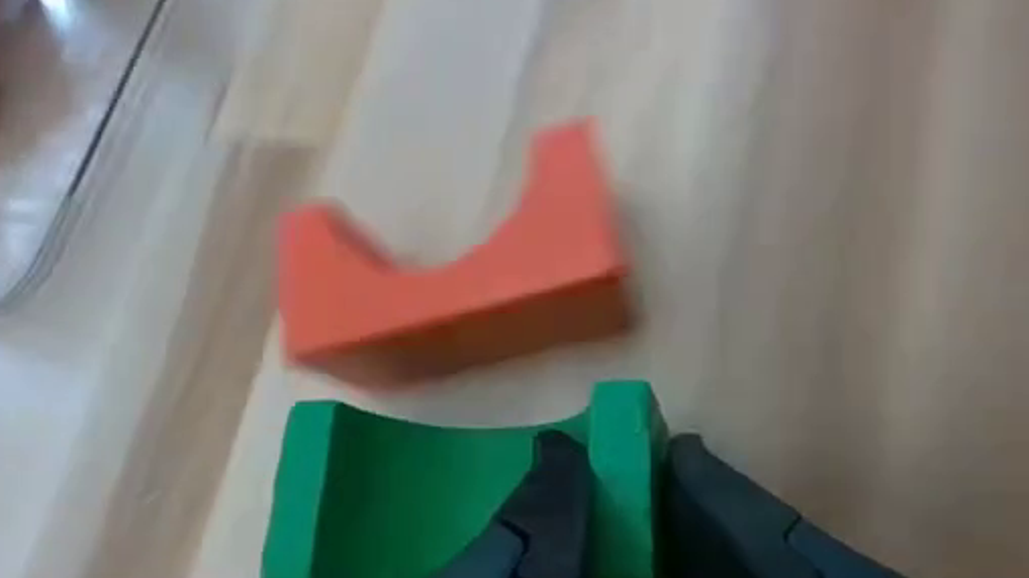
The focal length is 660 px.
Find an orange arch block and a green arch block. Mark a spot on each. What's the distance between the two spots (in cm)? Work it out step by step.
Orange arch block: at (389, 326), depth ≈ 10.7 cm
Green arch block: at (395, 488), depth ≈ 10.9 cm
Offset across the image ≈ 2.7 cm
Depth offset = 10.9 - 10.7 = 0.2 cm
Total distance = √(offset across the image² + depth offset²) = √(2.7² + 0.2²) = 2.7 cm
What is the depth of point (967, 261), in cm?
11.7
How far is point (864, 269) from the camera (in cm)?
12.1
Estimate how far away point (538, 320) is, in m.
0.113
